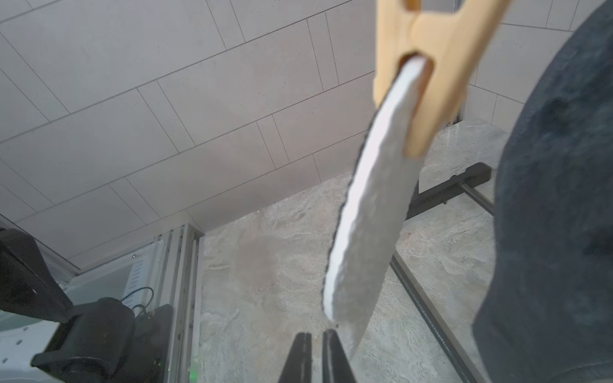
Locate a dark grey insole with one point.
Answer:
(593, 211)

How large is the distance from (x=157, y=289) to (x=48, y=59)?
42.1cm

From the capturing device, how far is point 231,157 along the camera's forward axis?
61.1 cm

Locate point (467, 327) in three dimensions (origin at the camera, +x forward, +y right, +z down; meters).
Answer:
(0.326, 0.212, 0.166)

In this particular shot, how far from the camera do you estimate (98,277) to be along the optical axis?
0.623 m

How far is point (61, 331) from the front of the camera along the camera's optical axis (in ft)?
1.071

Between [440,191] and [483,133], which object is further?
[483,133]

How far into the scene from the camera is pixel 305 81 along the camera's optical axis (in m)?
0.563

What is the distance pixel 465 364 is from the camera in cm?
30.0

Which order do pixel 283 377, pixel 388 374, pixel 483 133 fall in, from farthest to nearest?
pixel 483 133 → pixel 388 374 → pixel 283 377

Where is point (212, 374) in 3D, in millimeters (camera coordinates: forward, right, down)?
(386, -141, 256)

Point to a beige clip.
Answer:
(431, 72)

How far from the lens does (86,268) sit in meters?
0.670

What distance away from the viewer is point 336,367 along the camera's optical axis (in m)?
0.079

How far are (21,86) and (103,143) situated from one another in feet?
0.436

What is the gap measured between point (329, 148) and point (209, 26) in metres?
0.350

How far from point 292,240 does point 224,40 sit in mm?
380

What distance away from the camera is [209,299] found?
0.483 meters

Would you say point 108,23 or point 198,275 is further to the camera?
point 198,275
